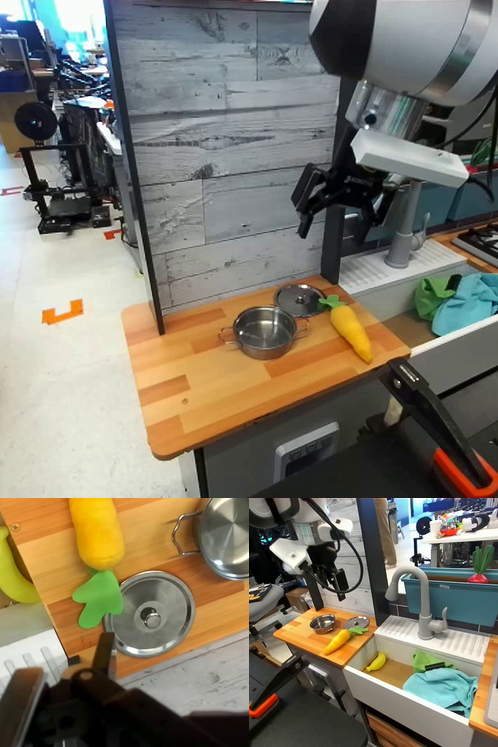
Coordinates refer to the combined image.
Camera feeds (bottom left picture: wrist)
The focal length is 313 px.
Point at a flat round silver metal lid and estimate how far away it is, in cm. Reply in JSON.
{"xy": [154, 604], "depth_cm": 32.0}
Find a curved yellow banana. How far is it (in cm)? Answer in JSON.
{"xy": [11, 572], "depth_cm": 35.1}
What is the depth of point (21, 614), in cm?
35.7
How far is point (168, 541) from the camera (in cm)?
30.4
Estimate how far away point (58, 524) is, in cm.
27.1
